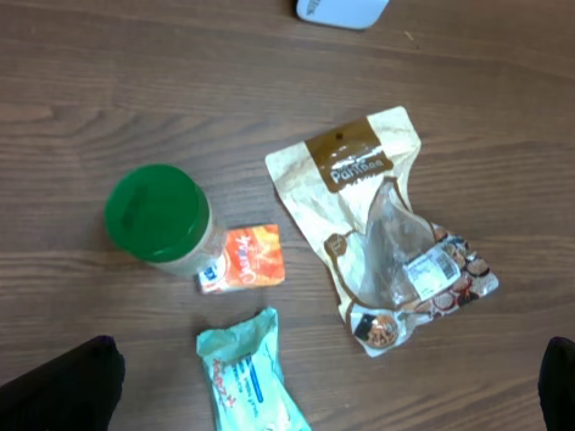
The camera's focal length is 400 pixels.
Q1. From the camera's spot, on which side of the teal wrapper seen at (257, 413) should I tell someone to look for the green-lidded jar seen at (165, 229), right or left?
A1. left

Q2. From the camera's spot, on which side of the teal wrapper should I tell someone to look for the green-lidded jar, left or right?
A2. left

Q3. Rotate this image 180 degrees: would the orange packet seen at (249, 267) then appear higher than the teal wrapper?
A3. no

